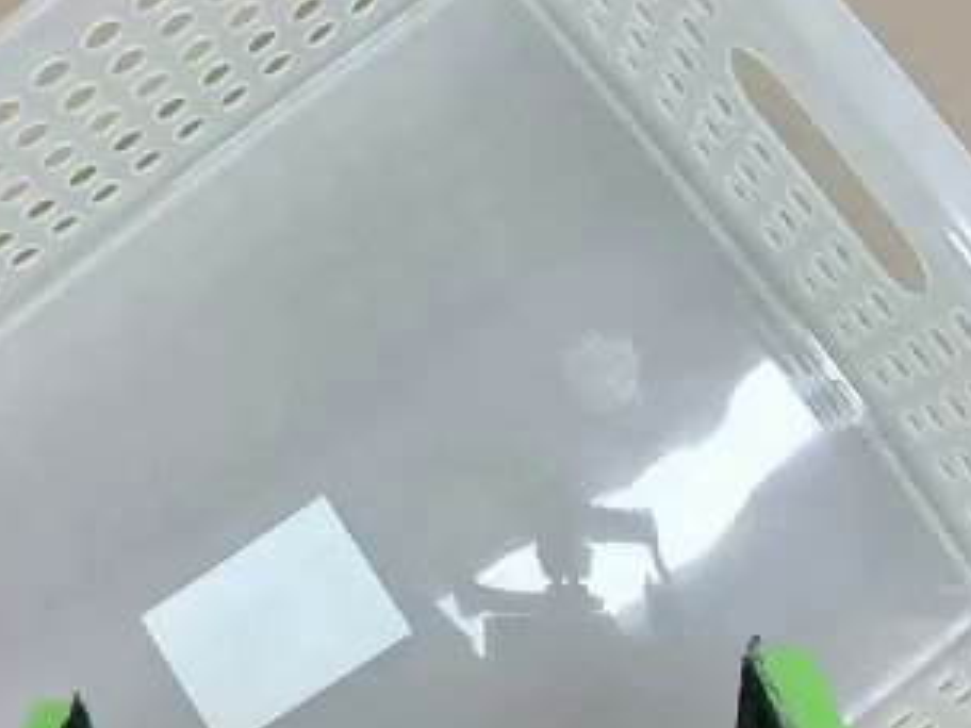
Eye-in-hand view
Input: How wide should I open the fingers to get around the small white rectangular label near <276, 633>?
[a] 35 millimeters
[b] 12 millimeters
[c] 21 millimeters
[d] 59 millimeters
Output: [a]
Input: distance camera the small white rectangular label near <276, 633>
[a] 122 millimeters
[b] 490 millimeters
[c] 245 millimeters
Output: [c]
